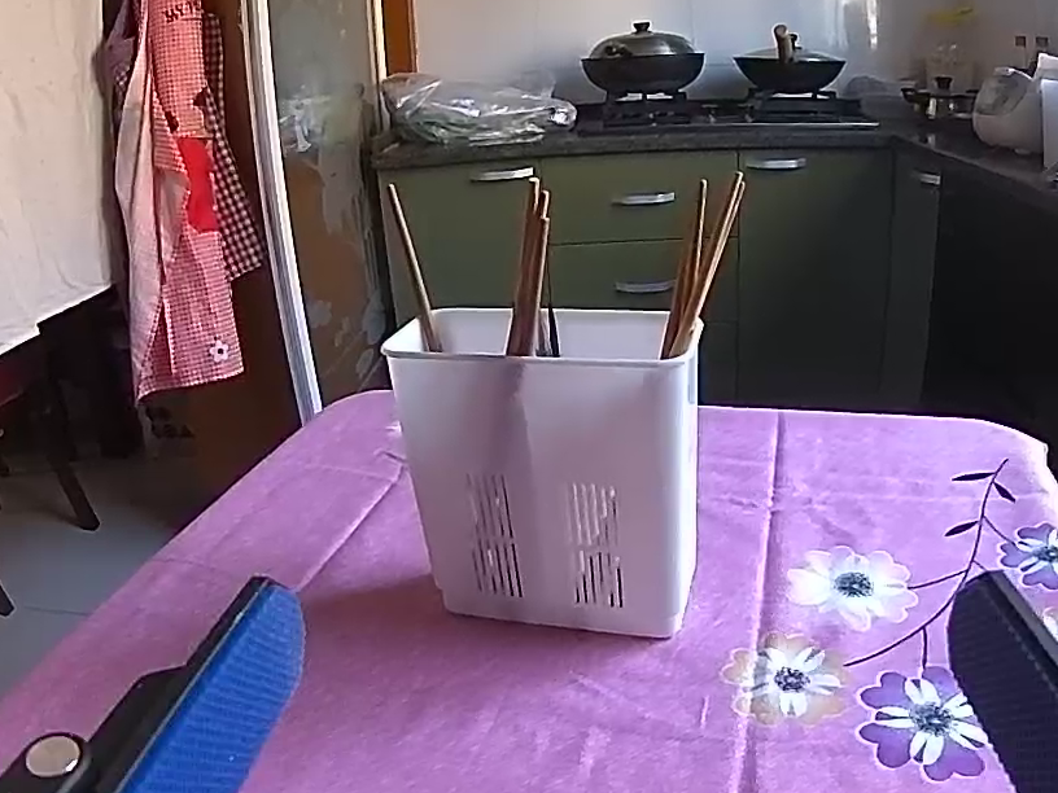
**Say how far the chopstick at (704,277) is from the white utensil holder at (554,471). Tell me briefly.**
Roughly 11.1 centimeters.

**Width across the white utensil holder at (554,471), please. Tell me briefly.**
Looks like 14.0 centimeters.

